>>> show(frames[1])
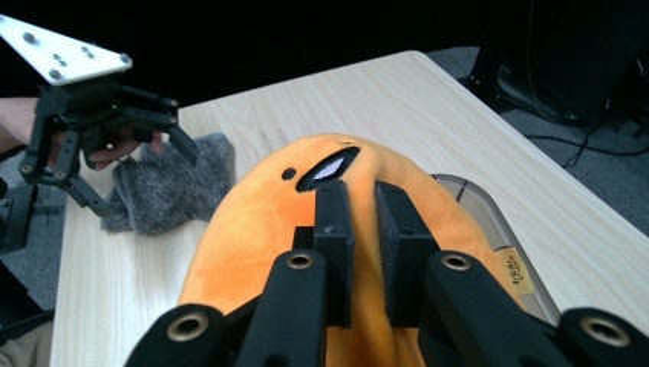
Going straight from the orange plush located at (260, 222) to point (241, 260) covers 1.2 cm.
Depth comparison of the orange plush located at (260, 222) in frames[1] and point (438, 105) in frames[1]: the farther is point (438, 105) in frames[1].
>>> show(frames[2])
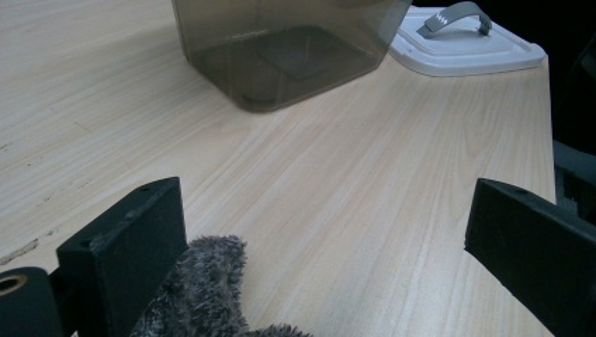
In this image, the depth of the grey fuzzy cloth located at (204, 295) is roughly 11.3 cm.
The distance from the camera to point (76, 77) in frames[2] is 25.9 cm.
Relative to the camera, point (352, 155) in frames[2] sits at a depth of 24.2 cm.
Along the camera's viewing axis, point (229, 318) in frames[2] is 10.6 cm out.
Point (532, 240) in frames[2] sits 6.3 cm from the camera.
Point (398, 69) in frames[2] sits 35.5 cm from the camera.
